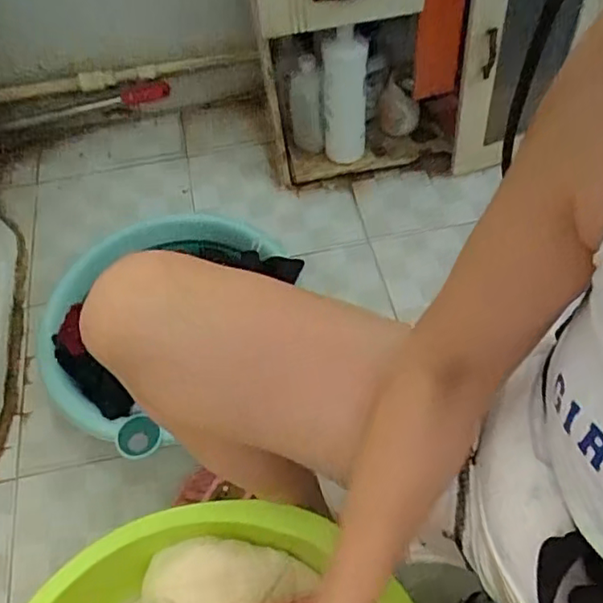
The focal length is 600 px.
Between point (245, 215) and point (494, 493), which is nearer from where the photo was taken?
point (494, 493)

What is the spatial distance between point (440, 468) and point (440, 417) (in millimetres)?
40

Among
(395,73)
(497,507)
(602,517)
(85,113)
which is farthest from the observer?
(85,113)

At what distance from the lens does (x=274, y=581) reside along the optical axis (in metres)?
0.617

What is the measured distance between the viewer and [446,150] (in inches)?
42.84

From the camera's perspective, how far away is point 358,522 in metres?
0.447

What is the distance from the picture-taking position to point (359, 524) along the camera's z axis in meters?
0.446

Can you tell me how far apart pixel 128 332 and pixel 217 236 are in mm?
517

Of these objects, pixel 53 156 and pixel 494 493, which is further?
pixel 53 156

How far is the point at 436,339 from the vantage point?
0.412 m

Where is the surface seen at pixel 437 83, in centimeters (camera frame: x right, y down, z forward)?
(21.0, -33.7, 92.3)

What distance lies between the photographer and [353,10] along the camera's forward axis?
2.457ft

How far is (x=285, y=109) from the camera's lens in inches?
39.81

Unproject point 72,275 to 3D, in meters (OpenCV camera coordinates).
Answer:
(-0.331, -0.038, 0.867)

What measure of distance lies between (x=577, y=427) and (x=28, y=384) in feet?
2.742

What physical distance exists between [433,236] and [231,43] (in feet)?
1.706

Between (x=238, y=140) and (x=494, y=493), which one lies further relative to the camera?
(x=238, y=140)

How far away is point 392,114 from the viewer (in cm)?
103.8

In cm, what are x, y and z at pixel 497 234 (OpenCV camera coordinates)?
(11.5, -3.9, 35.1)

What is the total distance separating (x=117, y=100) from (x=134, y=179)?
155 millimetres

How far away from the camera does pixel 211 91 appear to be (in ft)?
3.895

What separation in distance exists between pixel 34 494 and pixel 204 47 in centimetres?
77.7

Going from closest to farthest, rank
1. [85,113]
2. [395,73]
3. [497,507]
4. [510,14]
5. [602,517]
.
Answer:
[602,517] < [497,507] < [510,14] < [395,73] < [85,113]
